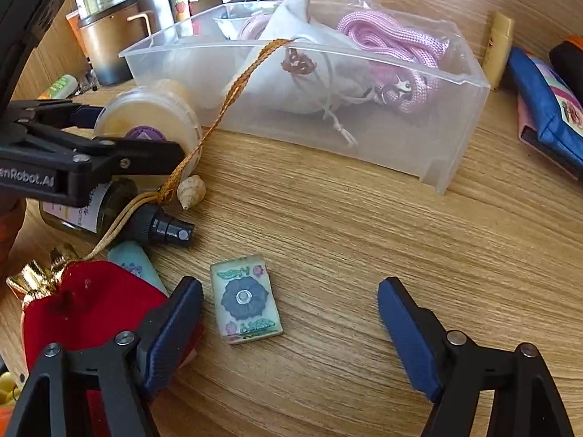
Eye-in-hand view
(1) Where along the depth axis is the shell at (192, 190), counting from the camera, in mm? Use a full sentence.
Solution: The camera is separated from the shell at (192, 190) by 149 mm.
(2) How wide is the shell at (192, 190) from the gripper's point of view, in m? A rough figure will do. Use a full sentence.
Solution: The estimated width of the shell at (192, 190) is 0.02 m.
